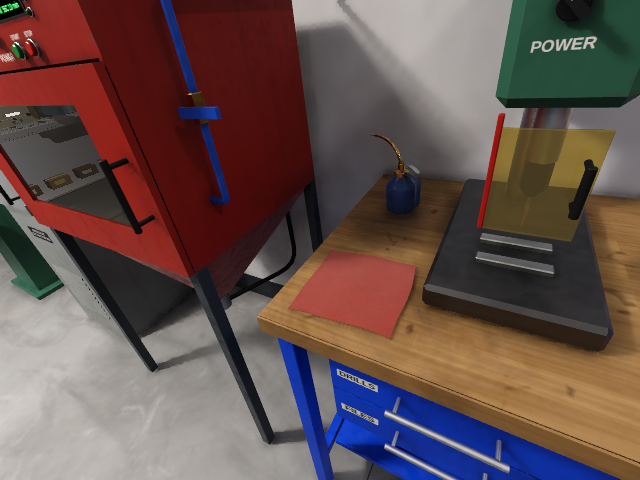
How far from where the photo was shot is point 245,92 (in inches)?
29.80

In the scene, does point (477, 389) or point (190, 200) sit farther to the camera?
point (190, 200)

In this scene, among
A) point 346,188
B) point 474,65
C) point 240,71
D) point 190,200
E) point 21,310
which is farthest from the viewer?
point 21,310

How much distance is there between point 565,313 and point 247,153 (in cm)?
72.4

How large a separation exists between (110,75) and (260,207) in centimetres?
45.3

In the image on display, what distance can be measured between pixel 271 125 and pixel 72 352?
174.5 cm

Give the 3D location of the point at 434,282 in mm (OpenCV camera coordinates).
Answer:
(200, 74, 548)

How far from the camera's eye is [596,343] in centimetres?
44.7

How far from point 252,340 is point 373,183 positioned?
1040 millimetres

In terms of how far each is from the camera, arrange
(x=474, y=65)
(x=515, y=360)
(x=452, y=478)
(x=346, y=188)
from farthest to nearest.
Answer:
(x=346, y=188), (x=474, y=65), (x=452, y=478), (x=515, y=360)

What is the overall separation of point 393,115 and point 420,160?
0.164 m

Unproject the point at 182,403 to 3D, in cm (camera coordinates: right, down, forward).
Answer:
(-60.9, 72.4, 138.9)

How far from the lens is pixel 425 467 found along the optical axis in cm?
57.7

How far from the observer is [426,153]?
980 mm

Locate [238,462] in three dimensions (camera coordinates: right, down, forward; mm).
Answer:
(-304, 829, 1169)

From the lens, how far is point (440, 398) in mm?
456

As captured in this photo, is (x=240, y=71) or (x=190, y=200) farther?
(x=240, y=71)

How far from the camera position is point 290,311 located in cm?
59.8

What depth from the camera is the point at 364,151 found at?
1.079 metres

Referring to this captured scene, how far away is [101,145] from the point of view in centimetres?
59.4

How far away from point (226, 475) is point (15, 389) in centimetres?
124.1

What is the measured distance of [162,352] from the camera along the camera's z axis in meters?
1.637

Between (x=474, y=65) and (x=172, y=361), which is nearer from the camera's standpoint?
(x=474, y=65)
